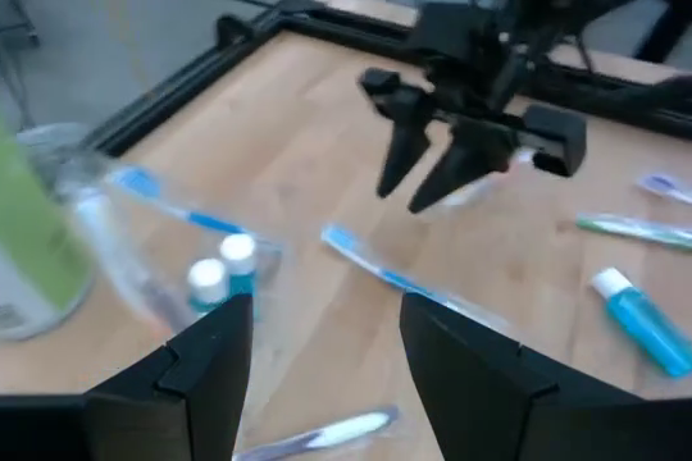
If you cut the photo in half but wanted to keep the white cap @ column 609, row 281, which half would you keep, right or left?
Right.
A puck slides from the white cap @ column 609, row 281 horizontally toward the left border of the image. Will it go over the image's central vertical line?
Yes.
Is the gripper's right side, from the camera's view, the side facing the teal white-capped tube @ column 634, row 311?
Yes.
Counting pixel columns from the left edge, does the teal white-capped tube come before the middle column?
No.
